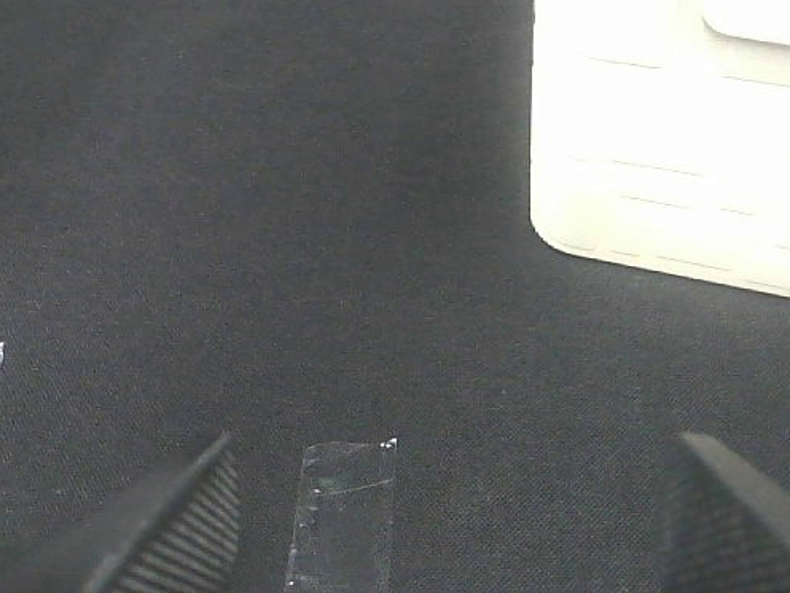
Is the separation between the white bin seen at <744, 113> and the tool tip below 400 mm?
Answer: yes
